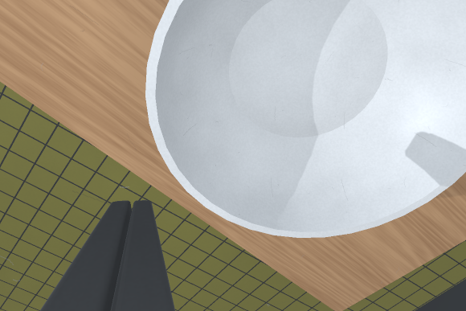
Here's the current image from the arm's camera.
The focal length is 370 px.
<question>Which sits nearest the claw tips: the bowl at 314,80 or the point at 214,302?</question>
<answer>bowl</answer>
<question>To aim the TCP right at the point at 287,9, is that up or down in the image?</question>
<answer>up</answer>
<question>How far apart sideways are the gripper tips and the point at 287,9, and in what direction? [meters] Just the number. Use signs: + is right.</question>
<answer>0.048</answer>
<question>How far forward, along the gripper's axis, is the point at 287,9 from the tips of the jaws? [meters] Just the number.</question>
<answer>0.062</answer>
